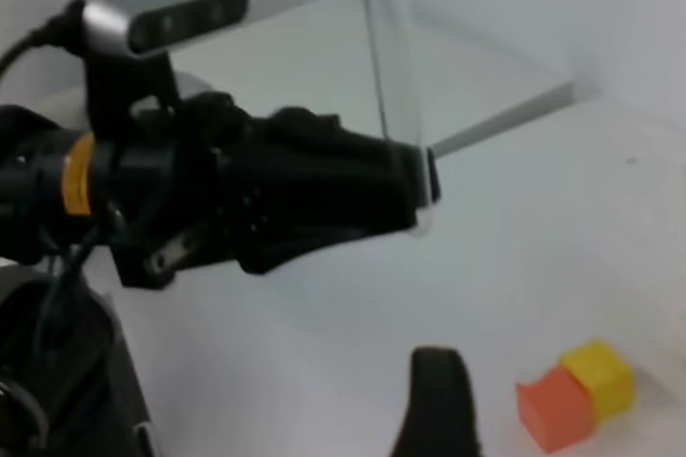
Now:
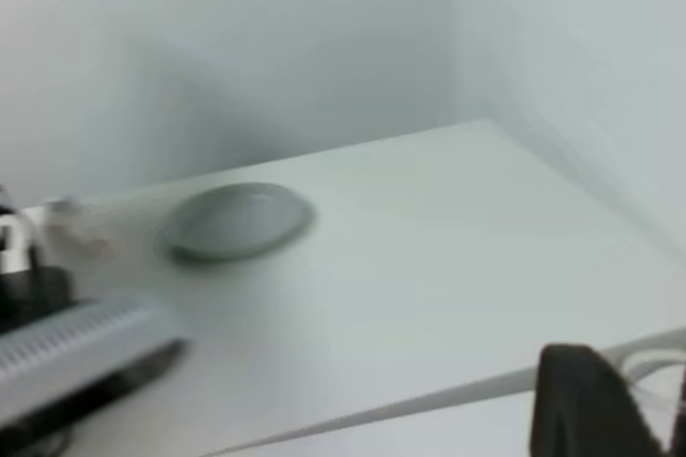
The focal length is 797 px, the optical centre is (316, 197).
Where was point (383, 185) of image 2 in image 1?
[277, 53]
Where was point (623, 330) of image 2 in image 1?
[488, 108]
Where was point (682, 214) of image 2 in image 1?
[518, 18]
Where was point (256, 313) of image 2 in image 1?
hidden
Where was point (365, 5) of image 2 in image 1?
out of view
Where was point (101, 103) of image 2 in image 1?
[1, 33]
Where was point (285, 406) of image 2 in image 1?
hidden
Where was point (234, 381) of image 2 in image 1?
hidden
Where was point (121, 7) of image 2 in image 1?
out of view
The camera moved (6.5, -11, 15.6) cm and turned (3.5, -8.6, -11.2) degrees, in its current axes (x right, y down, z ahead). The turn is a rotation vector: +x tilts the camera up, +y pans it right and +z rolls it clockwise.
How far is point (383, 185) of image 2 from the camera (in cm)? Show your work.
In image 1: (277, 53)
Lens distortion: small
Corrected for the turn = (277, 53) rotated by (-3.5, 8.6, 11.2) degrees = (420, 109)
Parallax in y = 109 - 185 = -76 px
Pixels from centre = 109 - 197 = -88 px
Depth = (focal length * move down - pixels from centre * move ahead) / parallax = (797 * (-11) - (-88) * 15.6) / (-76) = (-8767 - (-1372.8)) / (-76) = -7394.2 / (-76) = 97.3 cm
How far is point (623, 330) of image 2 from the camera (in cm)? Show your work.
In image 1: (488, 108)
Lens distortion: small
Corrected for the turn = (488, 108) rotated by (-3.5, 8.6, 11.2) degrees = (627, 202)
Parallax in y = 202 - 330 = -128 px
Pixels from centre = 202 - 197 = 5 px
Depth = (focal length * move down - pixels from centre * move ahead) / parallax = (797 * (-11) - 5 * 15.6) / (-128) = (-8767 - 78) / (-128) = -8845 / (-128) = 69.1 cm
